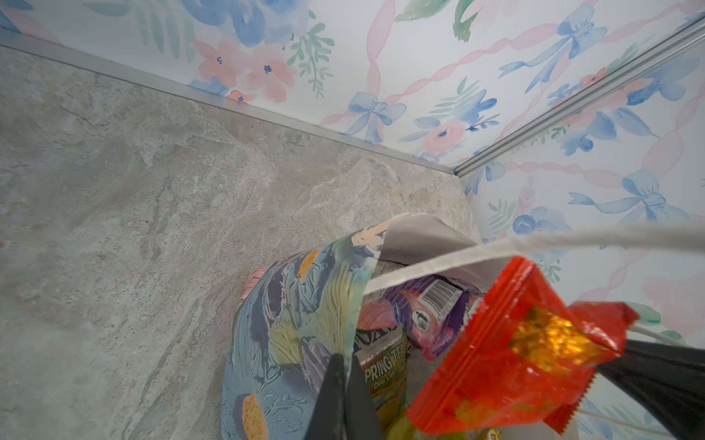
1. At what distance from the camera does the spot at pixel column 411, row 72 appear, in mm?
Somewhere near 469 mm.
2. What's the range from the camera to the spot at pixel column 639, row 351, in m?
It's roughly 0.113 m from the lens.
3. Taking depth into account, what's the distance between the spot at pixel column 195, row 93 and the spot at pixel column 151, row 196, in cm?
Around 17.4 cm, point to point.
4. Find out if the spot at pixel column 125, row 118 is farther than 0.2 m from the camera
Yes.
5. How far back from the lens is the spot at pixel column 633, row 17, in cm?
The camera is 48.8 cm from the spot at pixel column 633, row 17.
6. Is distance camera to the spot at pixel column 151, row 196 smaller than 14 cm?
No.
